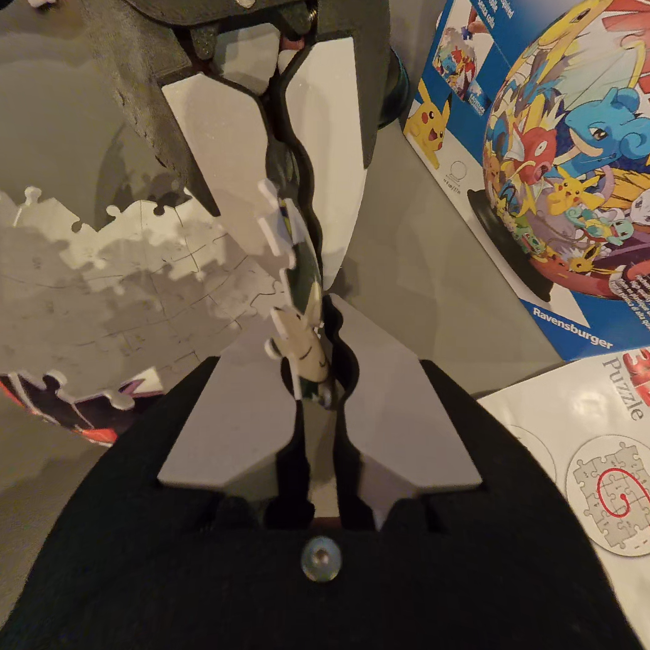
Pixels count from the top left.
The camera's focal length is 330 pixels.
The distance between the lens and pixel (550, 338) is 0.209 meters.
For pixel (629, 297) versus pixel (363, 159), the deeper object is pixel (629, 297).
The depth of pixel (336, 298) is 0.125 meters.
The estimated depth of pixel (126, 289) from the camera is 0.169 meters.
Of pixel (541, 398) and pixel (66, 314), the one farther from the camera is pixel (541, 398).
distance from pixel (336, 298) to pixel (126, 289) is roughly 0.114 meters
Between pixel (66, 314) and pixel (363, 159), the distance is 0.136 meters.
In the real scene, pixel (550, 338) and pixel (541, 398) are separated by 0.037 meters, point to point.
